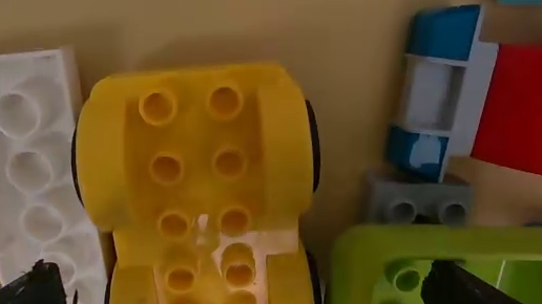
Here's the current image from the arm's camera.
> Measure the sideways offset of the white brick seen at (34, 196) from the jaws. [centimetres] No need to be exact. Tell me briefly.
6 centimeters to the left or so.
